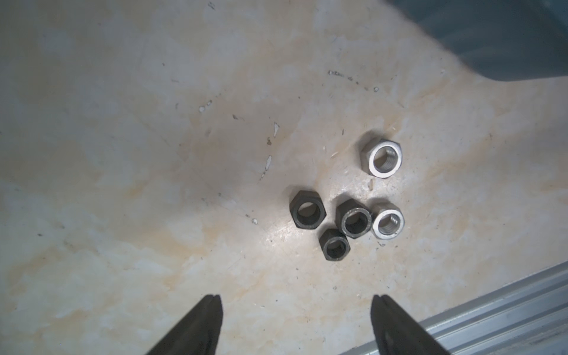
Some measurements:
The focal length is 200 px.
For this image, determine the depth of the silver nut at x=379, y=165. I need it in m. No need to be exact. Seen from the camera, the silver nut at x=379, y=165 lies at a depth of 0.14 m.
Using the camera on the wrist, should the hand be nudged up or down to point right at the silver nut at x=379, y=165? To be aimed dead at the silver nut at x=379, y=165, I should move in my camera view up.
How far ahead of the fingertips is the black nut at x=308, y=217, measured along the gripper's pointing direction, in m? No need to be exact. Along the tool axis, the black nut at x=308, y=217 sits beyond the tool tip by 0.06 m.
Tell me which way, left or right, the TCP should go for the silver nut at x=379, y=165. The silver nut at x=379, y=165 lies to the gripper's right.
The black nut at x=308, y=217 is to the right of the end effector, true? (yes/no) Yes
